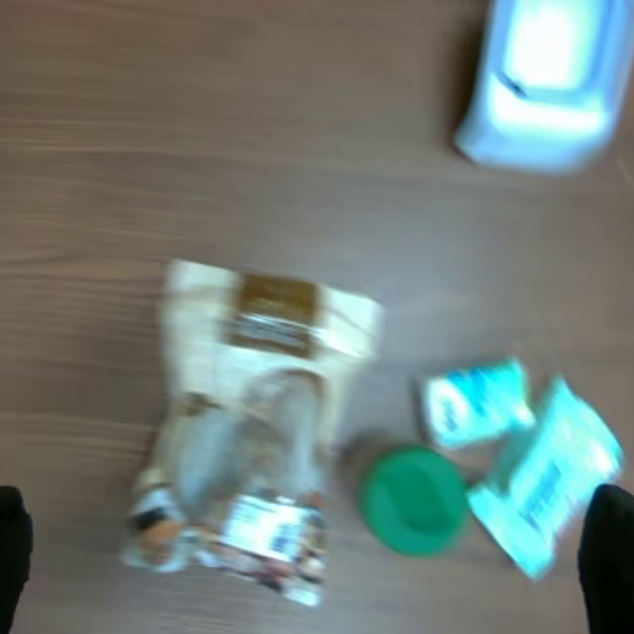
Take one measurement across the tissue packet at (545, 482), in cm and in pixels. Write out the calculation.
Physical size ≈ 12.0 cm
Endpoints: (500, 543), (596, 414)
Apparent size = √((596 − 500)² + (543 − 414)²) = 161 px
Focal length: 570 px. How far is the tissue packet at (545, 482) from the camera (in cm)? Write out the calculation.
Distance = focal length × physical size / apparent size = 570 × 12.0 / 161 = 42.5 cm
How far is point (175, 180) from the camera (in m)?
0.45
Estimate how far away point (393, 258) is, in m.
0.45
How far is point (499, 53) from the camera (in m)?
0.39
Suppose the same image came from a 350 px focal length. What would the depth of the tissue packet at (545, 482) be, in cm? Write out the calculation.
Distance = focal length × physical size / apparent size = 350 × 12.0 / 161 = 26.1 cm
